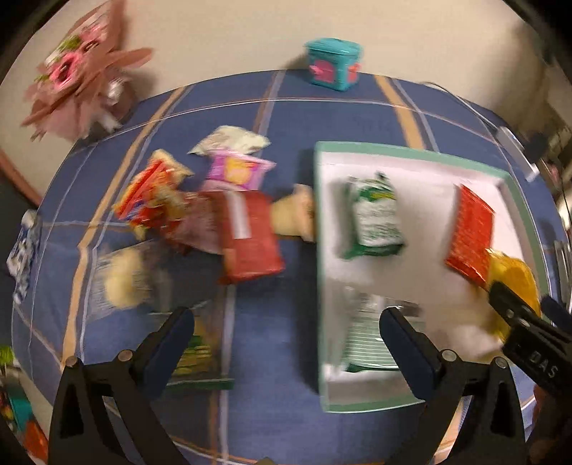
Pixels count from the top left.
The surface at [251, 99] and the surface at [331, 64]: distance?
0.143m.
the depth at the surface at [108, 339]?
0.157m.
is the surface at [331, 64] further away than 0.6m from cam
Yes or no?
No.
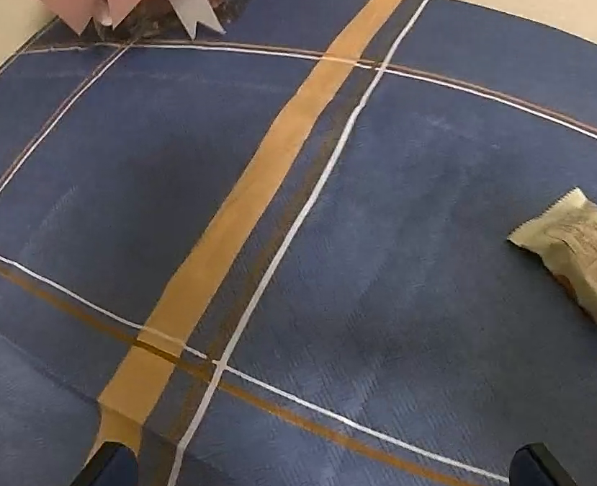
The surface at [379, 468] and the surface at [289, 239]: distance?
0.117m.
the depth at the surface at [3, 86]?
0.383m.
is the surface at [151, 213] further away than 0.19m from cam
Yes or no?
Yes.
